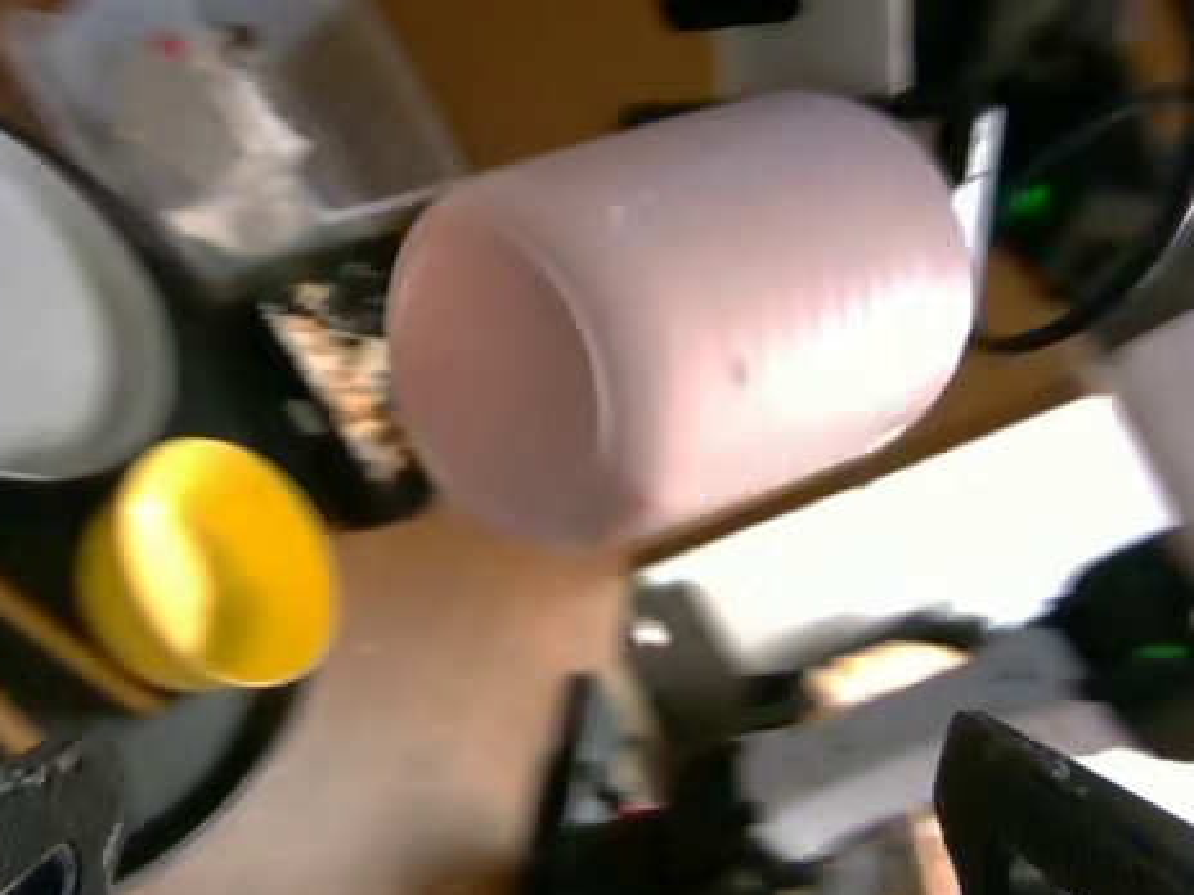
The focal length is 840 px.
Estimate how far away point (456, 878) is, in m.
0.499
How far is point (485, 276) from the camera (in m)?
0.127
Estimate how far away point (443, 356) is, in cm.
13.8
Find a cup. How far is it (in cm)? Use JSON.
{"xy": [703, 307], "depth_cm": 12.1}
